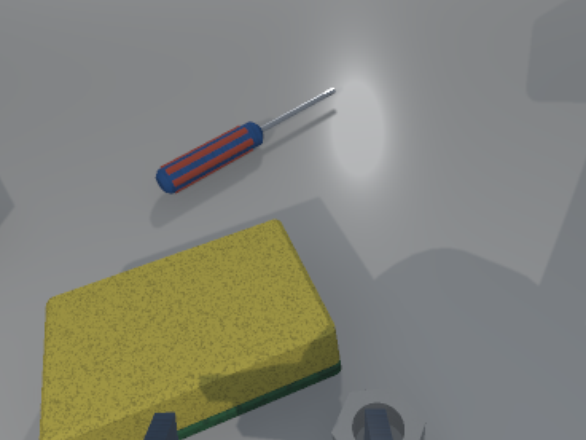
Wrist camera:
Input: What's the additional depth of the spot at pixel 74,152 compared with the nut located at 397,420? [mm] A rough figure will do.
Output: 174
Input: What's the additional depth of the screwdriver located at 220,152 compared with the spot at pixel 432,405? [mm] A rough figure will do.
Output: 115
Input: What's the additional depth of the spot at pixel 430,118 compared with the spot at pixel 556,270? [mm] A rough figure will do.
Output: 97
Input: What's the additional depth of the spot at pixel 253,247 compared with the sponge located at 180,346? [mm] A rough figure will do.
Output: 30
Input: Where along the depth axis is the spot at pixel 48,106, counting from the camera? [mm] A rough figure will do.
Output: 393
